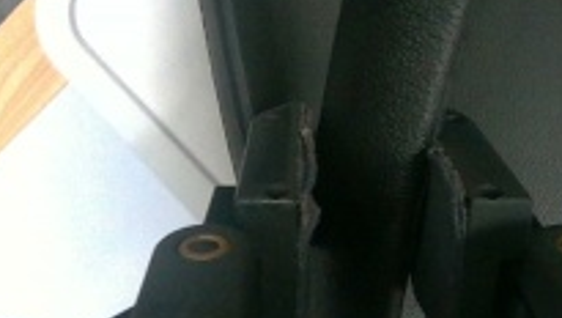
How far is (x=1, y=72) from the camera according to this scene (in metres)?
0.36

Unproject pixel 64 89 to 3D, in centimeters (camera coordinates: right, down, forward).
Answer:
(-12.1, -3.9, 33.6)

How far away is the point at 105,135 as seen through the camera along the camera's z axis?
0.33 metres

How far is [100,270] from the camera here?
0.34m

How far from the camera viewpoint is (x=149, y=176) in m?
0.33

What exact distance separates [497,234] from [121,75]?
0.10m

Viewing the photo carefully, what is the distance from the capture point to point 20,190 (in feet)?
1.11

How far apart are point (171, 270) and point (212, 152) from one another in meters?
0.07

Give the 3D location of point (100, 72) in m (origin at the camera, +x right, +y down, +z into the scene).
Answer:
(-0.045, -0.022, 0.149)

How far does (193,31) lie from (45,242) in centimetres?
23.4

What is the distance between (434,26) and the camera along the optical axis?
0.289 feet

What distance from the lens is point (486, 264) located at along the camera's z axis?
0.08 m

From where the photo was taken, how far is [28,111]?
1.168 ft

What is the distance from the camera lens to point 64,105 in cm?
33.6

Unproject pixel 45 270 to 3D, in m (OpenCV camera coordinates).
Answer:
(-0.131, 0.062, 0.340)

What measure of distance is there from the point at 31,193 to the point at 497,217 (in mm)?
311
